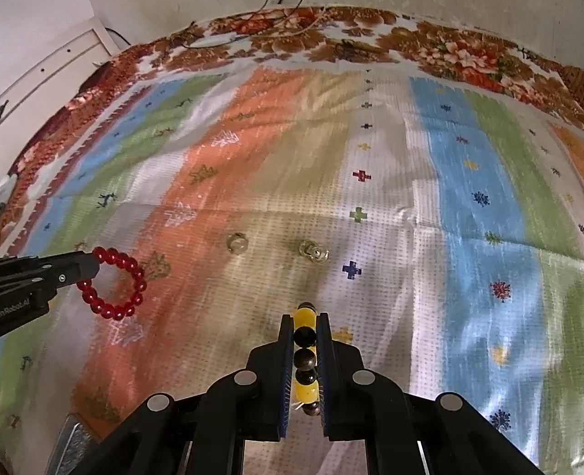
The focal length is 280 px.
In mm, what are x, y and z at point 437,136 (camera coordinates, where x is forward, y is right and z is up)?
(337, 199, 145)

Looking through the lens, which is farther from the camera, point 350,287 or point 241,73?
point 241,73

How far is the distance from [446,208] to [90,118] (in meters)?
0.82

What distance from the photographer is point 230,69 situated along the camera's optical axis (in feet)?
1.83

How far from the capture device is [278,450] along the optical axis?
0.15 meters

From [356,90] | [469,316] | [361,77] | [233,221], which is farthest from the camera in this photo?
[361,77]

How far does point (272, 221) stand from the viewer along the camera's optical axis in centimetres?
27.3

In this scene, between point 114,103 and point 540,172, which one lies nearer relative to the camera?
point 540,172

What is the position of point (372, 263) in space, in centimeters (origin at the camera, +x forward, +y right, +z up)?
(23.6, 6.9, -2.2)

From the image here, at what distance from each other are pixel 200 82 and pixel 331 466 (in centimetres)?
68.0

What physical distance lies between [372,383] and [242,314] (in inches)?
6.57

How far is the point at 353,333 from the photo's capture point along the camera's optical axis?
20.2 cm

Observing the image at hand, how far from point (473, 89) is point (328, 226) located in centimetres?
50.1

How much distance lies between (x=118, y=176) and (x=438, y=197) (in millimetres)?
432

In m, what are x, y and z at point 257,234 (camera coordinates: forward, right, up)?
(0.266, -0.032, 0.003)

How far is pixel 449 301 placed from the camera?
0.20 meters

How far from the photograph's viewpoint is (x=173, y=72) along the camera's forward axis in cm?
62.2

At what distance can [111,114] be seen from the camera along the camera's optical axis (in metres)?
0.54

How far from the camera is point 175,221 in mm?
293

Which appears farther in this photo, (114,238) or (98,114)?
(98,114)

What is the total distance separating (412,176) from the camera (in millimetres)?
286

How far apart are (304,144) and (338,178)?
8.4 cm

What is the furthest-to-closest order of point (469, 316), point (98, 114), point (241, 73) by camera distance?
point (98, 114) > point (241, 73) > point (469, 316)
